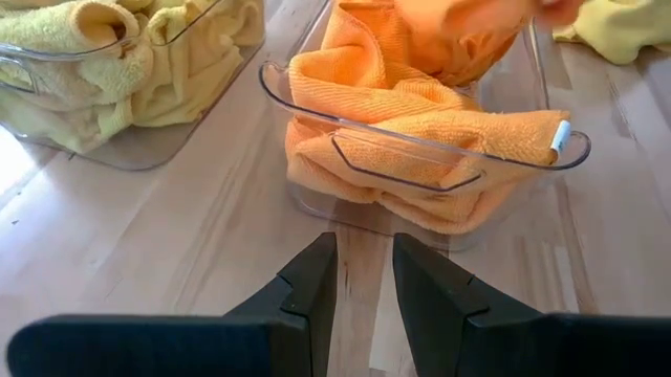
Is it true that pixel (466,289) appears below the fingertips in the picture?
Yes.

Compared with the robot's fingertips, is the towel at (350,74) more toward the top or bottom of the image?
The towel at (350,74) is closer to the top edge than the robot's fingertips.

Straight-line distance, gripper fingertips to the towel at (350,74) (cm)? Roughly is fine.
14cm away.

